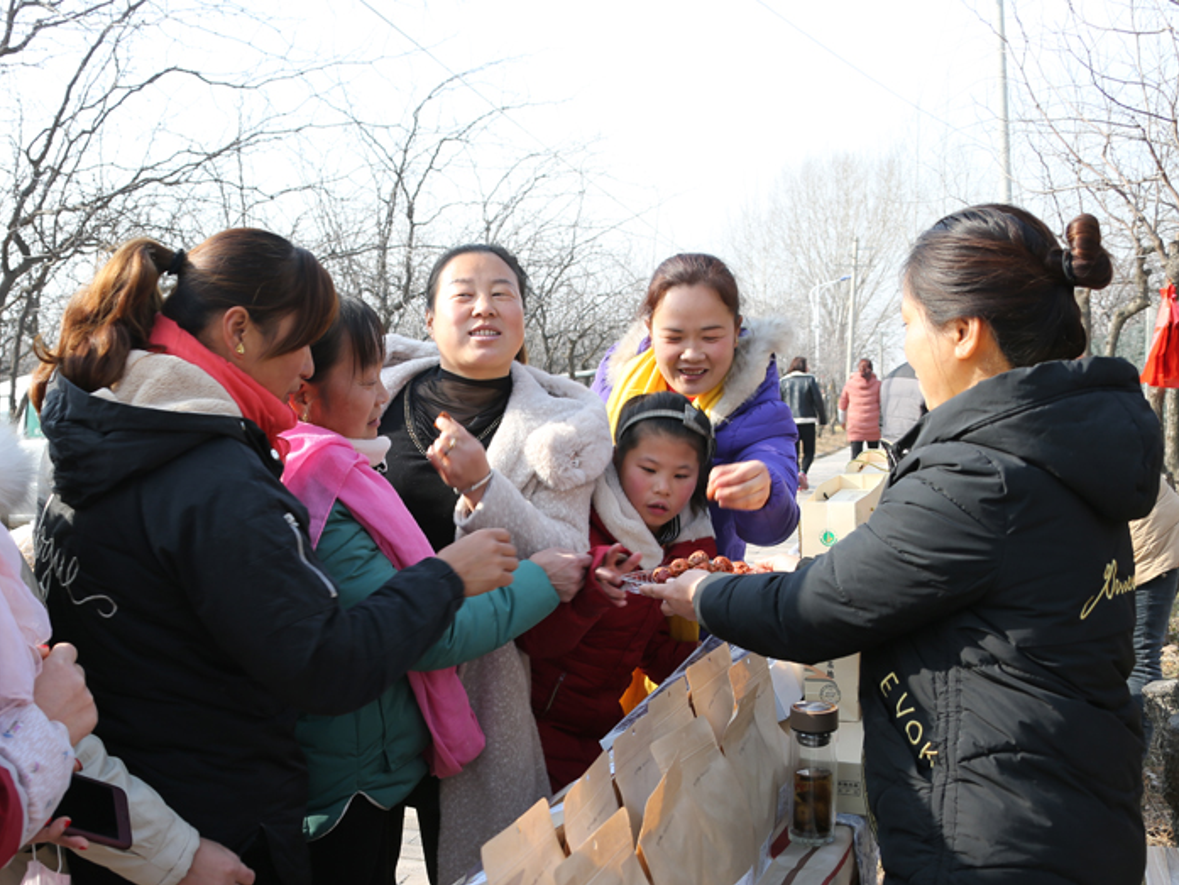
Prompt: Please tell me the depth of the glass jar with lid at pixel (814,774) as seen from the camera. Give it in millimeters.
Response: 1882 millimeters

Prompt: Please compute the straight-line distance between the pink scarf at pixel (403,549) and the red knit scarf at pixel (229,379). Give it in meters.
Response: 0.361 meters

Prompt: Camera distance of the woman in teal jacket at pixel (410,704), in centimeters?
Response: 181.2 centimeters

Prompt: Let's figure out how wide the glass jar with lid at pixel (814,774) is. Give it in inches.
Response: 2.4 inches

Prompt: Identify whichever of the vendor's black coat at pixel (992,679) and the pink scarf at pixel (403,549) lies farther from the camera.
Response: the pink scarf

